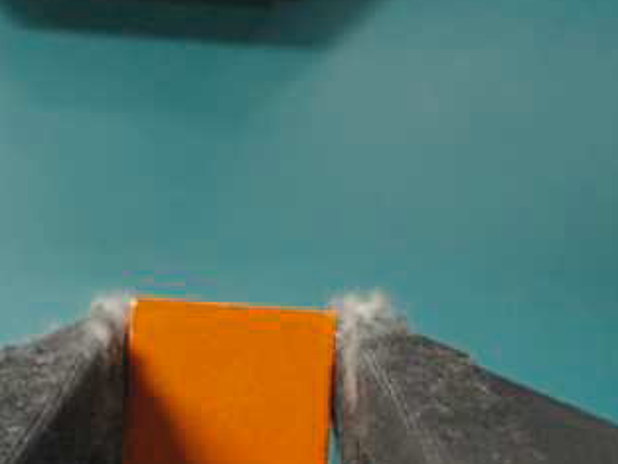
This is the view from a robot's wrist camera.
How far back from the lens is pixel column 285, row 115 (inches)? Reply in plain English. The distance from the camera to pixel column 285, row 115 is 14.1 in.
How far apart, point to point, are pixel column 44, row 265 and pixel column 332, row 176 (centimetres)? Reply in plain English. Straight-line distance, pixel column 44, row 265 to pixel column 332, row 176: 8.2 cm.
